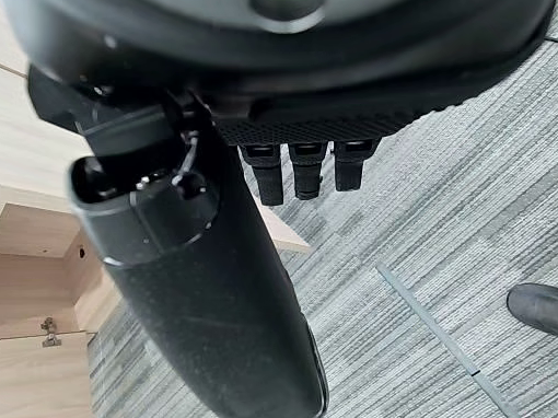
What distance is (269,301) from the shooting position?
8.2 centimetres

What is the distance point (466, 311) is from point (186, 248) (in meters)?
0.63

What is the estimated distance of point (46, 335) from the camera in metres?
1.05

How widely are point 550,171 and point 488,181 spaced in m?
0.09

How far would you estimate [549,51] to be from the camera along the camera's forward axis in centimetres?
57.3

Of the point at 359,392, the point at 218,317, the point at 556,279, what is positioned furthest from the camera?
the point at 359,392

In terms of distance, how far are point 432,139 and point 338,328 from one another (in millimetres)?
430

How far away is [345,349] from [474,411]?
23.7 cm

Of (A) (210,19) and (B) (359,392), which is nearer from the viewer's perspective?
(A) (210,19)

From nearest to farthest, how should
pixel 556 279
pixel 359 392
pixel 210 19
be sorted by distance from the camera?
pixel 210 19
pixel 556 279
pixel 359 392

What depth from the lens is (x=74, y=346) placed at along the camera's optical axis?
1.09m

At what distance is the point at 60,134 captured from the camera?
1.626ft

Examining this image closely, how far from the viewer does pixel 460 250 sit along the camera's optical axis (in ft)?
1.94

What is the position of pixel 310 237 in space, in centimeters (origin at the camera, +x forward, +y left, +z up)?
(78.8, -7.4, -7.0)

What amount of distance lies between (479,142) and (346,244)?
0.31m

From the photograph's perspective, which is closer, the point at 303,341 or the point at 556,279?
the point at 303,341

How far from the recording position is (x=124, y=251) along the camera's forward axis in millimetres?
65

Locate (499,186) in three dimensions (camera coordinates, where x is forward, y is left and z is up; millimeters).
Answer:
(577, -377, 38)

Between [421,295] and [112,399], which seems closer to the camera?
[421,295]

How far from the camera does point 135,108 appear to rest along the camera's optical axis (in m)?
0.06

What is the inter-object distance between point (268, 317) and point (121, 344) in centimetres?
131.4

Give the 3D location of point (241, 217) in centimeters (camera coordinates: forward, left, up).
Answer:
(7.4, 0.9, -0.2)

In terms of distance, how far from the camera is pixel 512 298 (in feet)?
1.75
